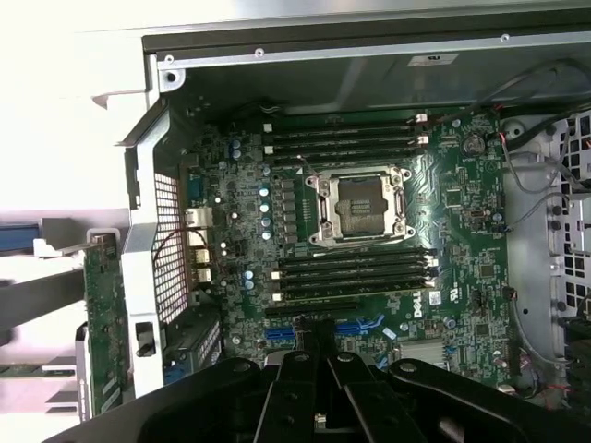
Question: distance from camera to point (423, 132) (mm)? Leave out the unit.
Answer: 337

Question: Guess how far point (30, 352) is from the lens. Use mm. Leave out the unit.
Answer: 364

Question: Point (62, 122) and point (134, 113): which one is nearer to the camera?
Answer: point (134, 113)

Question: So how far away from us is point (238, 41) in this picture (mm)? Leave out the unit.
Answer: 197

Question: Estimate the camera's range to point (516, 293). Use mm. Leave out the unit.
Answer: 334

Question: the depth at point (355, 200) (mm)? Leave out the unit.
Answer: 347

